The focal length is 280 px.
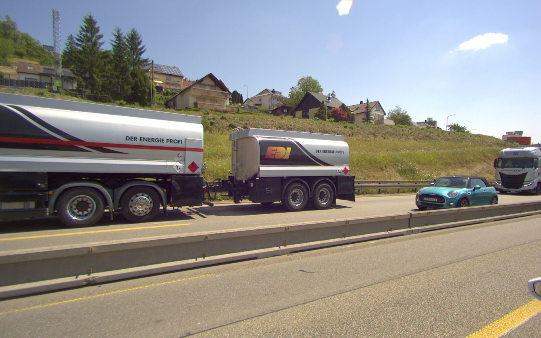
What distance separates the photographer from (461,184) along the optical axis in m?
11.3

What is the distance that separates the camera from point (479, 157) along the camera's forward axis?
4284cm

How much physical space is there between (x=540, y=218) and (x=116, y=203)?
13.3 metres

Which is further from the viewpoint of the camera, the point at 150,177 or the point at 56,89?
the point at 56,89

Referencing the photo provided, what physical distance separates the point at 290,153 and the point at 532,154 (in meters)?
23.2

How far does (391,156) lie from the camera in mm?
29391

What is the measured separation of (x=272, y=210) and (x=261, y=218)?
155cm

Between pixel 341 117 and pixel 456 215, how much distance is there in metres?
61.4

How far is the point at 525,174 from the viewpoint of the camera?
22.0 meters

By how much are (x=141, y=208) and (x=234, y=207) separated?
3.28 m

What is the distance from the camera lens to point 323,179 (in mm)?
10911

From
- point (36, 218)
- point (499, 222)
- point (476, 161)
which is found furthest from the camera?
point (476, 161)

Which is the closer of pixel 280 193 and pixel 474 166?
pixel 280 193

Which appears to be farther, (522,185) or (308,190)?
(522,185)

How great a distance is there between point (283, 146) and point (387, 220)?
456cm

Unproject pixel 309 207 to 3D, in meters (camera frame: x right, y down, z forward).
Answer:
(1.42, 1.36, 10.69)

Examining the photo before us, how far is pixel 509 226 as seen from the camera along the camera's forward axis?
7759 millimetres

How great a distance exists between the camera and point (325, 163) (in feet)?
36.1

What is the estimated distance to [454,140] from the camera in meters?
60.2

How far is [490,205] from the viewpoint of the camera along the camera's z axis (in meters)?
9.33

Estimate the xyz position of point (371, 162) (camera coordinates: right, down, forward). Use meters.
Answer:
(9.61, -0.78, 26.89)

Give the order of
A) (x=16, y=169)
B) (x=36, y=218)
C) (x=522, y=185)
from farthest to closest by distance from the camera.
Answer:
(x=522, y=185) > (x=36, y=218) > (x=16, y=169)

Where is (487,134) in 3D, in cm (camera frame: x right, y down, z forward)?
(6051, -988, 7809)
